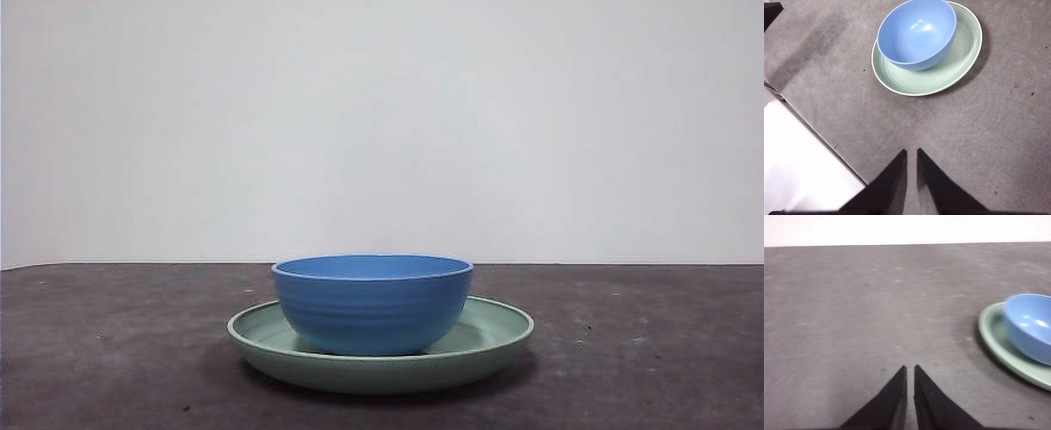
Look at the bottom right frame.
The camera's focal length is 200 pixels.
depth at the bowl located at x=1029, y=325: 349 mm
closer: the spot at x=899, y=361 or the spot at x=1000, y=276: The spot at x=899, y=361
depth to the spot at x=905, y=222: 656 mm
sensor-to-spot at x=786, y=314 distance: 353 mm
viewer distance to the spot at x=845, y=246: 649 mm
